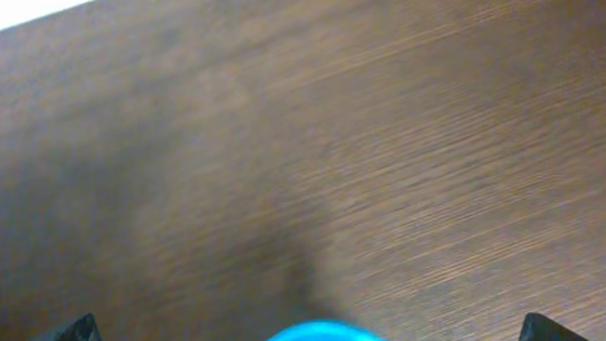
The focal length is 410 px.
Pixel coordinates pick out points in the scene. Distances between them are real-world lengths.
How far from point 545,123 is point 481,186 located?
5.7 centimetres

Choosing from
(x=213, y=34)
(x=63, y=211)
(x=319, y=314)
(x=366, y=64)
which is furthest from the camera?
(x=213, y=34)

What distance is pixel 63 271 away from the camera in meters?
0.215

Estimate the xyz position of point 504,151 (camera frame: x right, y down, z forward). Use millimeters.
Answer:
(110, -10, 220)

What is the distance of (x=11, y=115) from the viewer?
0.271 meters

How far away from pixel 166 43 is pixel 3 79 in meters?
0.118

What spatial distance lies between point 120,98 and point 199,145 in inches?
2.76

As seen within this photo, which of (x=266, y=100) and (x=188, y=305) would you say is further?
(x=266, y=100)

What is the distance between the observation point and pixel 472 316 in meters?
0.182

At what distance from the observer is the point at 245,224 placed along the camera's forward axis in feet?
0.710

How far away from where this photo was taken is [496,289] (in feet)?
0.613

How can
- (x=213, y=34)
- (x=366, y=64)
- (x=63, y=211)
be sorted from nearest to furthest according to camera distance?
(x=63, y=211)
(x=366, y=64)
(x=213, y=34)

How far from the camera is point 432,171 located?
0.219 metres

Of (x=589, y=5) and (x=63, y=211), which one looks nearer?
(x=63, y=211)

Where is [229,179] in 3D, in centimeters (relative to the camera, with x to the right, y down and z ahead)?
(-4.1, 0.5, 23.1)

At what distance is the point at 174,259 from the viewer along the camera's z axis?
212mm

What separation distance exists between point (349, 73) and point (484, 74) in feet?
0.269

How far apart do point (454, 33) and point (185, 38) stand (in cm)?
18.2

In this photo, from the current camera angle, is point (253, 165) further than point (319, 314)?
Yes

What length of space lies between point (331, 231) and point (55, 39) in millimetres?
252

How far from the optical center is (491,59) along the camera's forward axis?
9.87 inches

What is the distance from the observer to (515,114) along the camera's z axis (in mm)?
230

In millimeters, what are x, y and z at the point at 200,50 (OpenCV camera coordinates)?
(-70, -82, 281)
